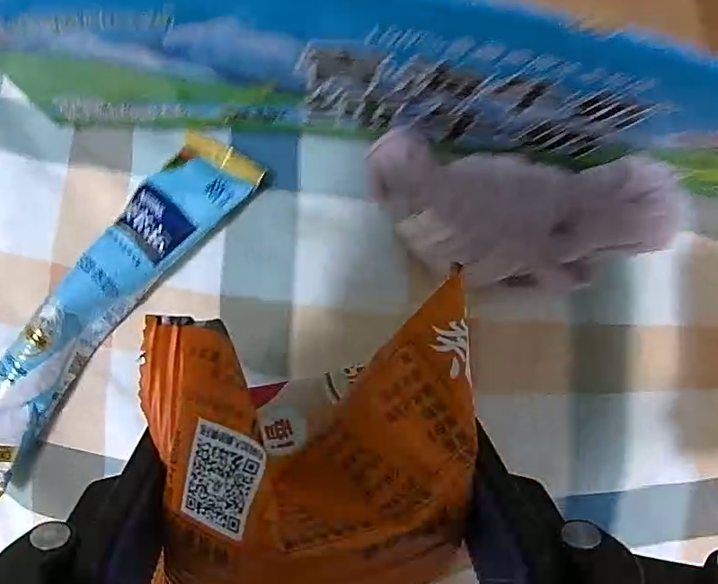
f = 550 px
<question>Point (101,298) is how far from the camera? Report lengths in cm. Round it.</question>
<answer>Approx. 19 cm</answer>
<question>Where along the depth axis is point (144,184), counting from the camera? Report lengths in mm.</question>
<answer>Approx. 200 mm</answer>
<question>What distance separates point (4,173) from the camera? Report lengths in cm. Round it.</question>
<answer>Approx. 20 cm</answer>
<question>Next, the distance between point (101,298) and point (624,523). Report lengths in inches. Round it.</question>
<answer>Approx. 9 in</answer>
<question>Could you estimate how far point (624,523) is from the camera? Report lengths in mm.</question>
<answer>Approx. 214 mm</answer>
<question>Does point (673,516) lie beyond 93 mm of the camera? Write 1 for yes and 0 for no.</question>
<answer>1</answer>
